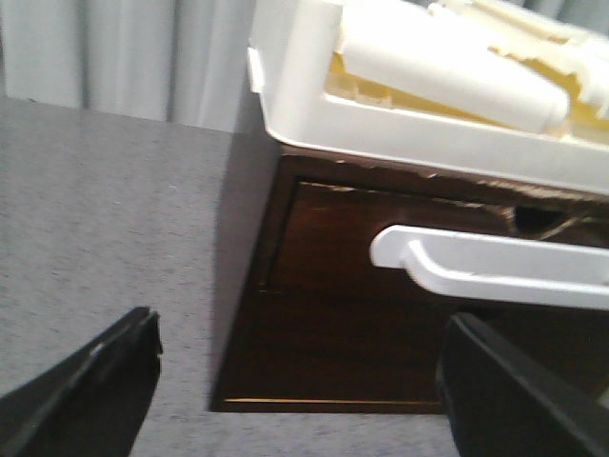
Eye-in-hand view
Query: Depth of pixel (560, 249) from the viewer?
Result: 301 mm.
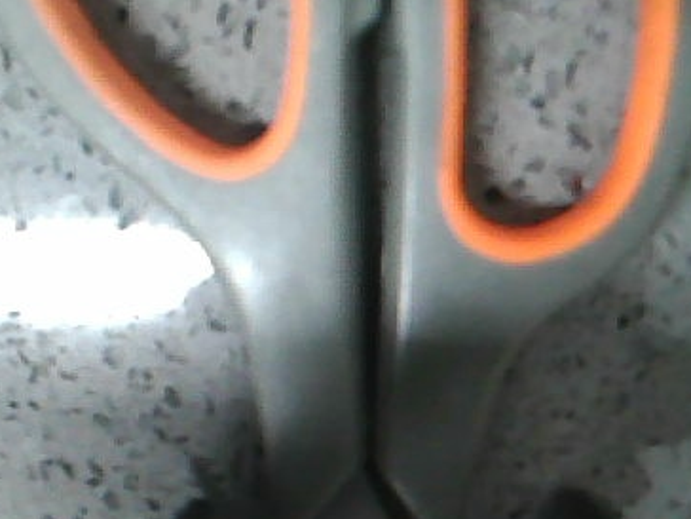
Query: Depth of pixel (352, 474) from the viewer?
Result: 114 mm.
